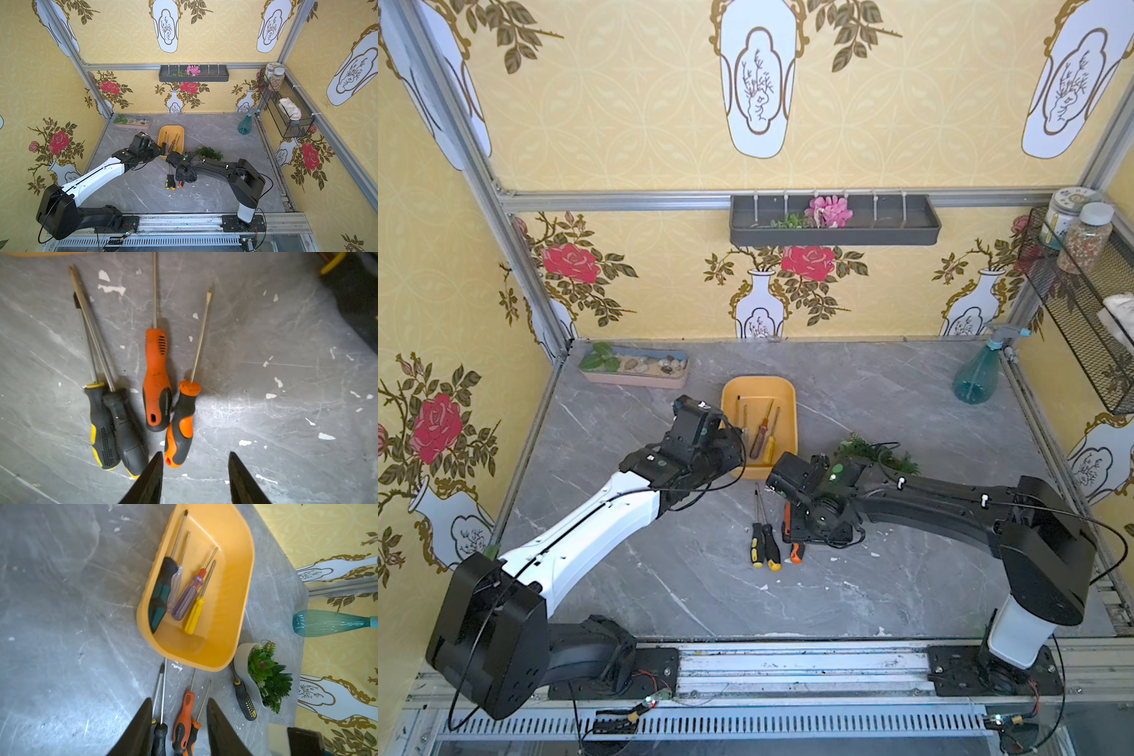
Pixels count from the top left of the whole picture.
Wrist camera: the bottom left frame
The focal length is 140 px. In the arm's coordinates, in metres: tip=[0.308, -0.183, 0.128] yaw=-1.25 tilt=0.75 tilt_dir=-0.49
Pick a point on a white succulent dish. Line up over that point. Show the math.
White succulent dish: pixel (242, 660)
Going straight down, the gripper lands at: (128, 666)
Gap right in the picture ~ 0.232 m
Gap up in the picture ~ -0.016 m (measured parallel to the ground, though from here the point appears above the landing spot)
Picture right, in the arm's axes = (cos(yaw), sin(yaw)) = (cos(-1.25), sin(-1.25)) = (0.315, -0.949)
Picture up, in the arm's axes = (-sin(yaw), cos(yaw)) = (0.949, 0.315)
Move = gap right * picture right + gap up * picture up = 0.232 * (0.315, -0.949) + (-0.016) * (0.949, 0.315) = (0.058, -0.225) m
Target = tip + move = (0.308, -0.183) + (0.058, -0.225) = (0.366, -0.408) m
Length of the move = sqrt(0.058**2 + (-0.225)**2) = 0.232 m
Lined up before moving (within 0.02 m)? 0.232 >= 0.02, so no
